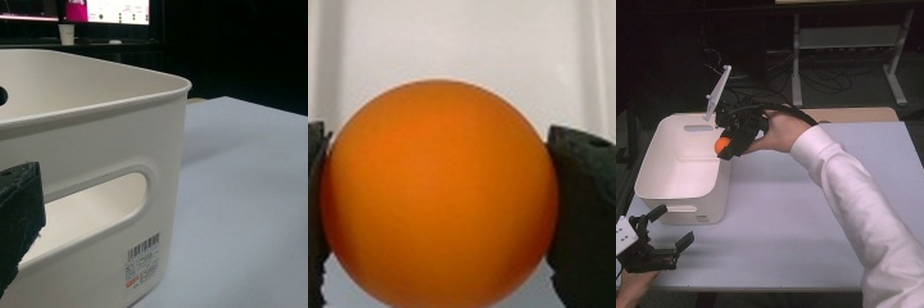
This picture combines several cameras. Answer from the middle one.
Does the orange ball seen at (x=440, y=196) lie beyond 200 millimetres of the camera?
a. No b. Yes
a
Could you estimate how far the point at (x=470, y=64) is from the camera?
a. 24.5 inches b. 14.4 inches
b
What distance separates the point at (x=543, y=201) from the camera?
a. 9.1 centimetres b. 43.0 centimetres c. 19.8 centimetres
a
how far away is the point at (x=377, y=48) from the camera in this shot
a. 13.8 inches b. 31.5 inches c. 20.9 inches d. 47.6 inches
a
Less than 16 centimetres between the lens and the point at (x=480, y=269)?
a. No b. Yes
b
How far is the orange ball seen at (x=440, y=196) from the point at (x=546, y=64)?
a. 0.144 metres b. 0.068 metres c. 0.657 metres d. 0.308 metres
d
